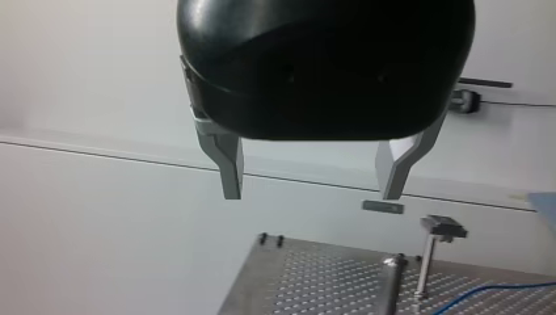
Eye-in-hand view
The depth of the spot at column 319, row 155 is 1.29 meters.
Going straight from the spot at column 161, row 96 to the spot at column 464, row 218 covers 1.02 meters.
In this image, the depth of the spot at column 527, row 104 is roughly 1.28 meters.
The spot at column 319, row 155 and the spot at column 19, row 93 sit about 1.11 meters from each other.
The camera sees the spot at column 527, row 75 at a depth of 1.27 meters.
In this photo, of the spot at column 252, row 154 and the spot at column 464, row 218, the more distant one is the spot at column 252, row 154.
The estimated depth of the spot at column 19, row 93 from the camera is 1.45 meters.
